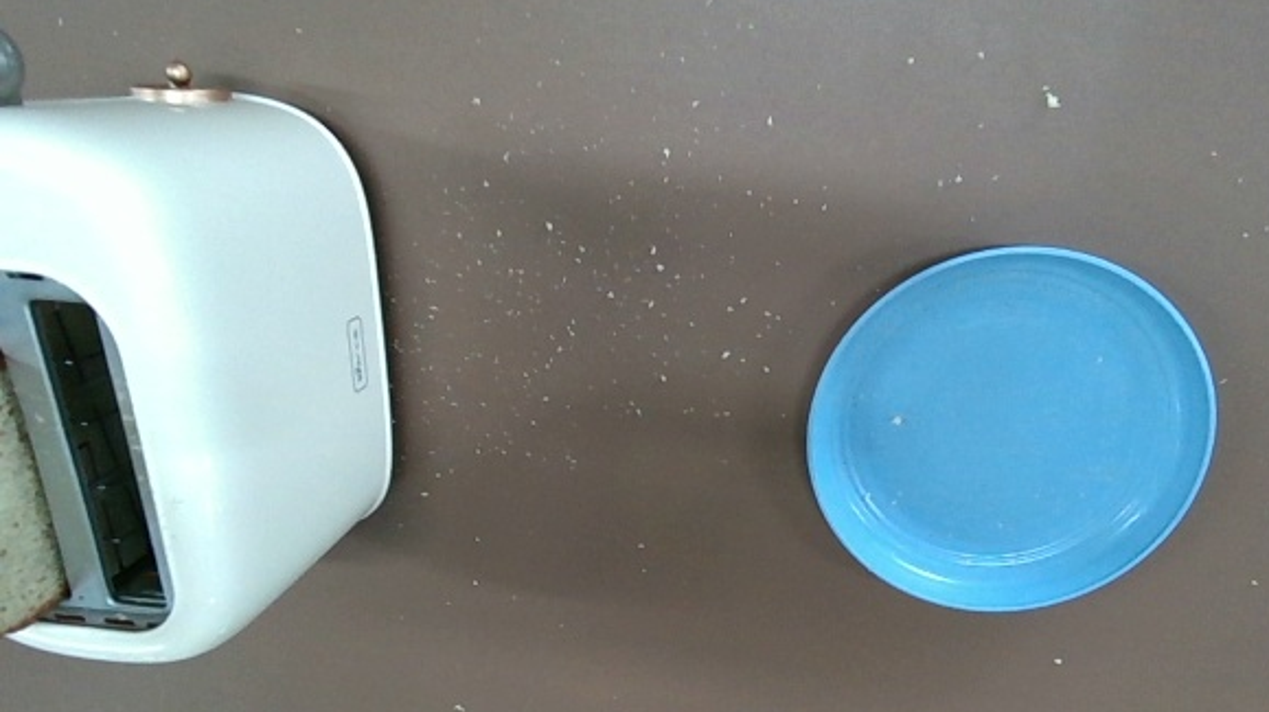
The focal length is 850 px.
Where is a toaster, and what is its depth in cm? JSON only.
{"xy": [191, 334], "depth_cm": 30.6}
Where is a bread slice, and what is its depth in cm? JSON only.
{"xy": [31, 568], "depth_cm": 33.4}
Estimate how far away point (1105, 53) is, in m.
0.374
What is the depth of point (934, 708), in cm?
52.3
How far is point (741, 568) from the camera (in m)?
0.498
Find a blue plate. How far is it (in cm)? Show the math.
Location: (1015, 410)
Endpoints: (809, 429), (1215, 429)
Size in the image = 1215 - 809 = 406 px
True size ≈ 19.7 cm
Depth = focal length * true size / size in the image = 850 * 19.7 / 406 = 41.2 cm
